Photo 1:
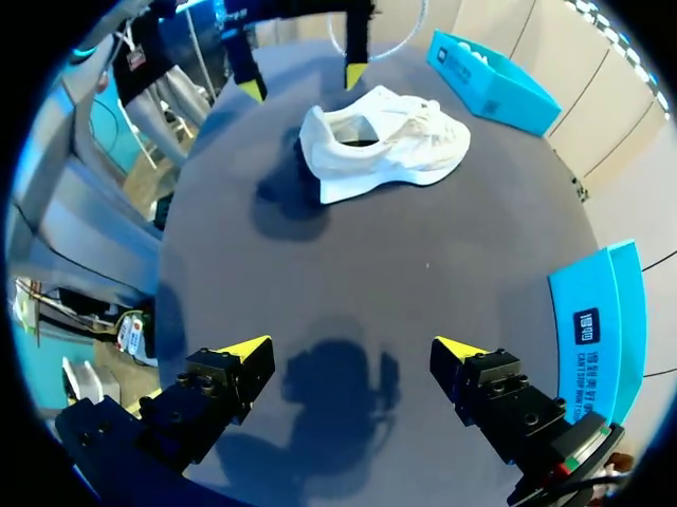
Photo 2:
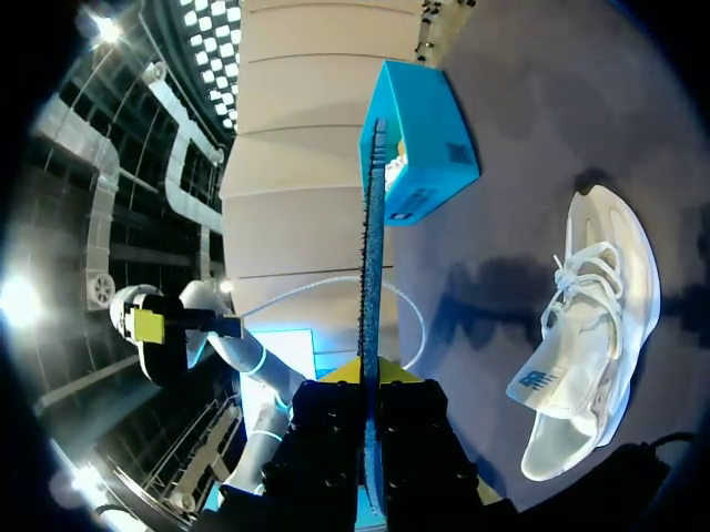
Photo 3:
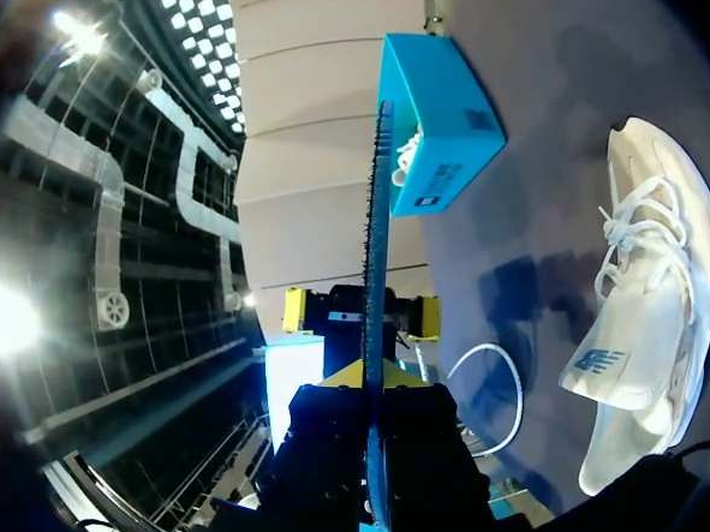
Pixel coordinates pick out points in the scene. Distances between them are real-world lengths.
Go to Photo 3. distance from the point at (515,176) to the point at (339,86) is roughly 207 centimetres
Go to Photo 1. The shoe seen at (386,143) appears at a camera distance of 23 centimetres.
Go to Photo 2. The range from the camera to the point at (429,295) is 62 centimetres.
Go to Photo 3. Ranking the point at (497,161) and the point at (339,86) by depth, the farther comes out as the point at (339,86).
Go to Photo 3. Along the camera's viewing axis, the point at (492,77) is 28 centimetres out.
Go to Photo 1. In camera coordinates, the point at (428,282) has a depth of 27 centimetres.
